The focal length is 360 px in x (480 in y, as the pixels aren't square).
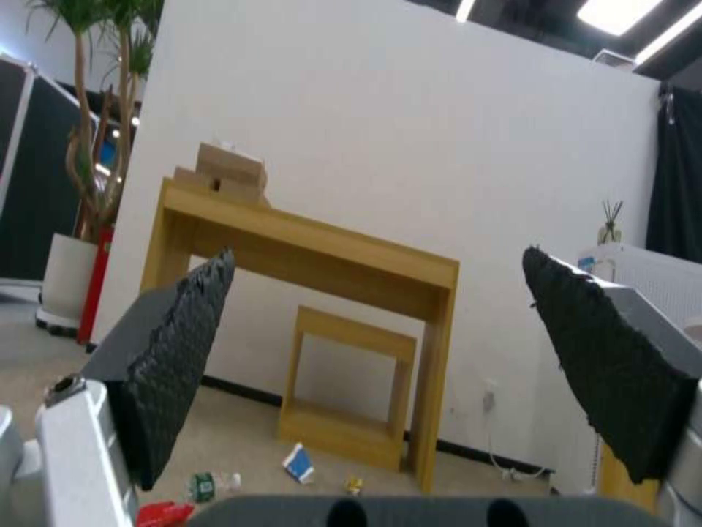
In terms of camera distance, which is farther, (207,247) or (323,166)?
(323,166)

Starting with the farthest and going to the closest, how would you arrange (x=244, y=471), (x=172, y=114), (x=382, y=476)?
(x=172, y=114), (x=382, y=476), (x=244, y=471)

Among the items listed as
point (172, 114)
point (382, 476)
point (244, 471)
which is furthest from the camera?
point (172, 114)

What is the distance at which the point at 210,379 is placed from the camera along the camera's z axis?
209.8 centimetres

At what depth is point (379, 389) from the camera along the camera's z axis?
216.4 centimetres

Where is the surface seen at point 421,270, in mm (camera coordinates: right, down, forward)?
(308, 29, 1616)

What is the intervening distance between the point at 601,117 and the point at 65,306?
3687mm

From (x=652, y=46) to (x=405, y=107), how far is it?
4106 mm

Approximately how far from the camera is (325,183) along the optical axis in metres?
2.256

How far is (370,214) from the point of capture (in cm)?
225.7

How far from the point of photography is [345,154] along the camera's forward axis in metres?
2.275

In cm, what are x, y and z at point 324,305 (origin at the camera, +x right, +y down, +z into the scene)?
(-18.3, 20.3, 219.8)

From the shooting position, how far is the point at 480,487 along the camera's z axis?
5.768ft

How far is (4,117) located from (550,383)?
3.953 m

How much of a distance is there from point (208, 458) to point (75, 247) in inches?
67.59

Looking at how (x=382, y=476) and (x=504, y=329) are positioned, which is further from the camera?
(x=504, y=329)

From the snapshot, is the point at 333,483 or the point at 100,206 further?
the point at 100,206

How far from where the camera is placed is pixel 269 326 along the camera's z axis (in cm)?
217.7

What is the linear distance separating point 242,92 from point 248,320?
1092 millimetres

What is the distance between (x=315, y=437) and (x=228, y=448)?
1.327 ft

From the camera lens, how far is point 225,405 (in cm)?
188.7

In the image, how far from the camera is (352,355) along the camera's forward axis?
217.2 cm

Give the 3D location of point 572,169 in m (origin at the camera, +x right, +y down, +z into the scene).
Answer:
(1.458, -0.461, 2.349)
